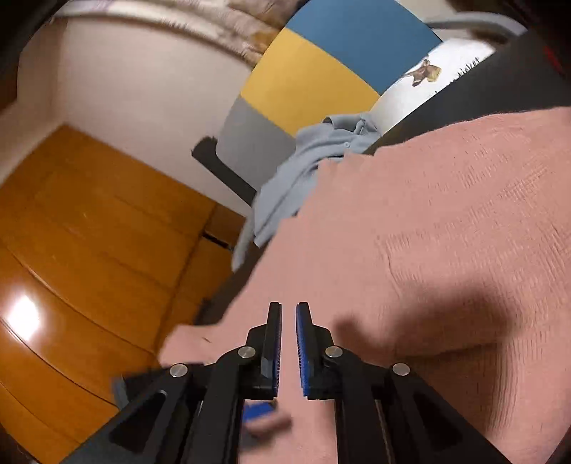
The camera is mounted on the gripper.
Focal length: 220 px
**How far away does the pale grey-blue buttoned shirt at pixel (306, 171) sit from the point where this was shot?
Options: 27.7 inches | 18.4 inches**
27.7 inches

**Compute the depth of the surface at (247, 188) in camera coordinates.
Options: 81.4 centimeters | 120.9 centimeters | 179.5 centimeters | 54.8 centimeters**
120.9 centimeters

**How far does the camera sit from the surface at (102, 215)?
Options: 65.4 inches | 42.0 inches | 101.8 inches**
42.0 inches

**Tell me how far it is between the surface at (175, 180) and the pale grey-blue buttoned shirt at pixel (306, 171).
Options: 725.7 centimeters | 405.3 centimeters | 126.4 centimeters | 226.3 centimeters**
126.4 centimeters

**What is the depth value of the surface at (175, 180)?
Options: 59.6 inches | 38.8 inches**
59.6 inches

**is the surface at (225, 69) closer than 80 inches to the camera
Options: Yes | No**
Yes

